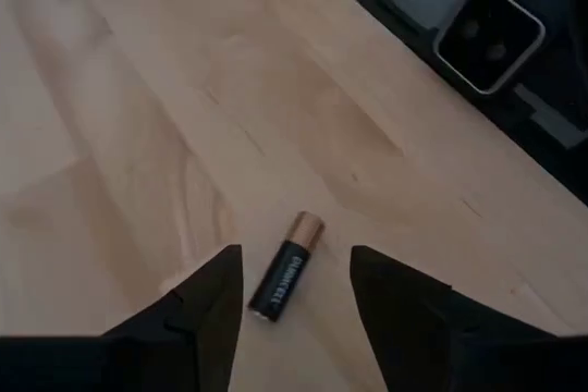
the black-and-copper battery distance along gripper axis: 0.033 meters
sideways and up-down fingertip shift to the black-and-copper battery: 0.002 meters to the left and 0.028 meters down
